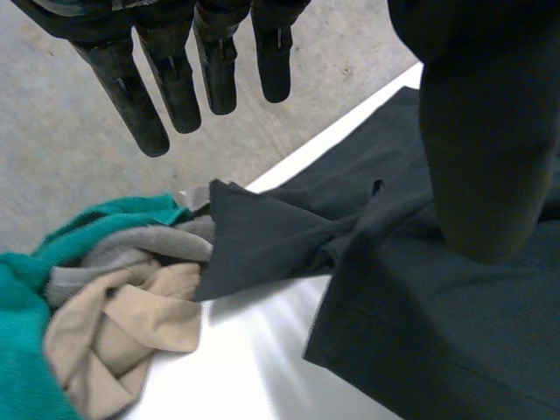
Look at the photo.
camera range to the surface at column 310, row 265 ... 33 cm
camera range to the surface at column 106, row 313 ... 32 cm
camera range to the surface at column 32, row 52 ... 55 cm
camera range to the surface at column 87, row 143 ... 61 cm
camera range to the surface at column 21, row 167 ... 58 cm
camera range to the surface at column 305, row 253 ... 33 cm
